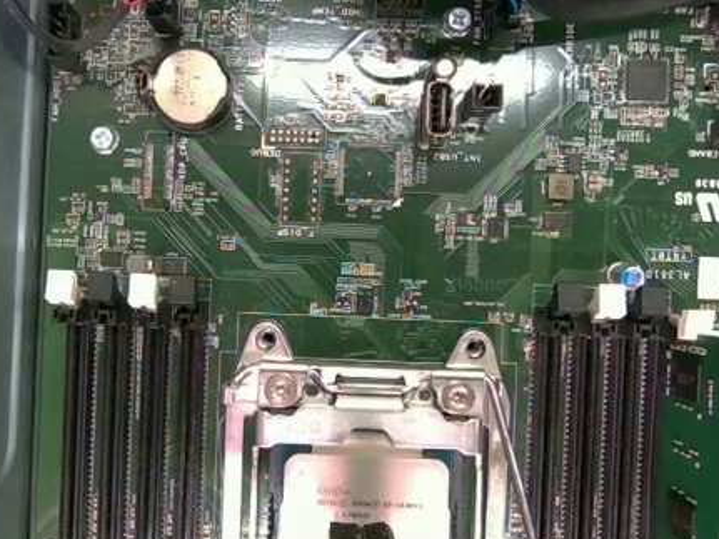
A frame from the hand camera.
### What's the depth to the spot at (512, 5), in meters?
Approx. 0.161m

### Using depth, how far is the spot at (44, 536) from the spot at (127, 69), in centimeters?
Approx. 12.9cm

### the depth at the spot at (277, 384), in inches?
Approx. 6.7in

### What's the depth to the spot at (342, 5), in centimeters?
Approx. 18.0cm

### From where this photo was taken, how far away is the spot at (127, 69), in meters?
Approx. 0.177m

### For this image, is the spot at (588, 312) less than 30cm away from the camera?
Yes

